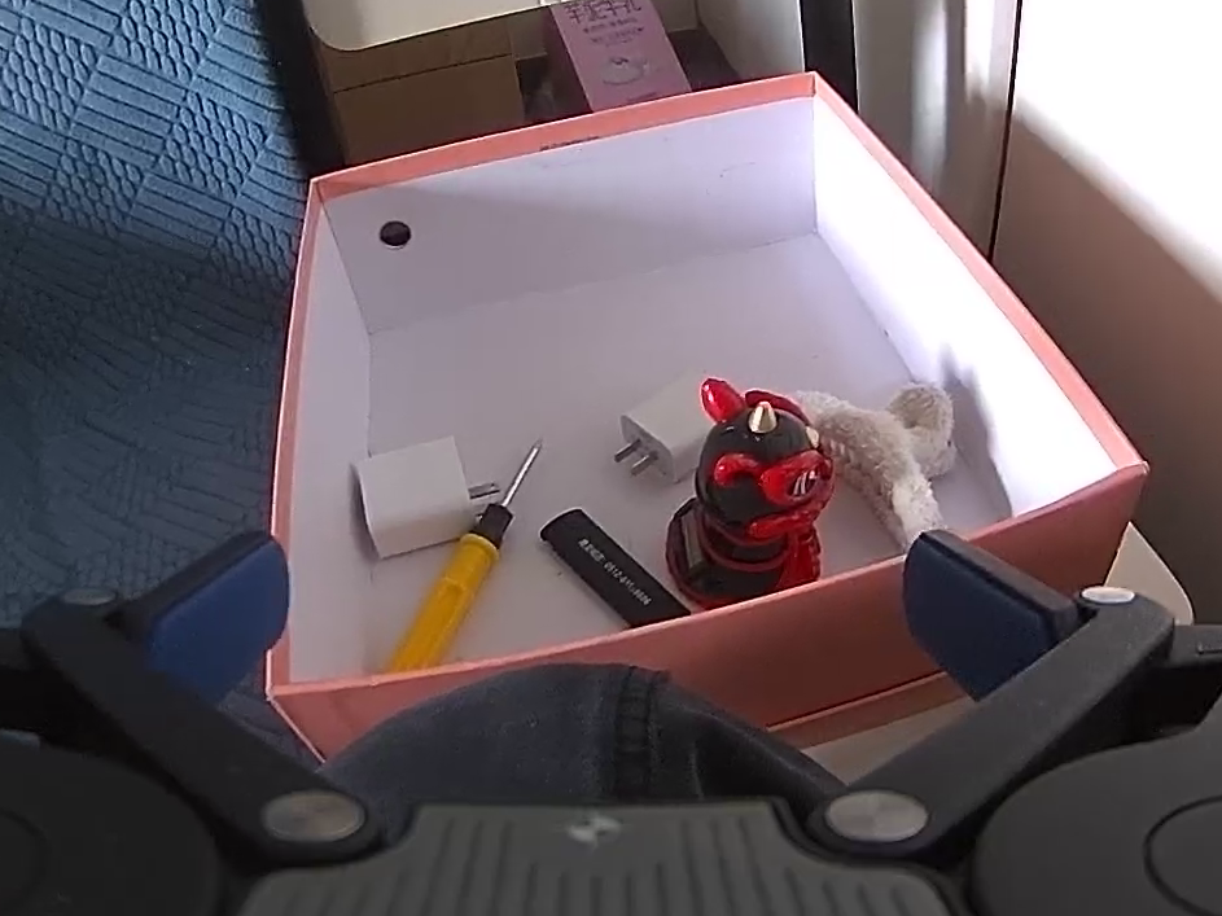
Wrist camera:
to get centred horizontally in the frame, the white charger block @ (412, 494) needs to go right.
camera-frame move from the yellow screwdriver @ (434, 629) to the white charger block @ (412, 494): 1.4 centimetres left, 5.6 centimetres up and 3.1 centimetres forward
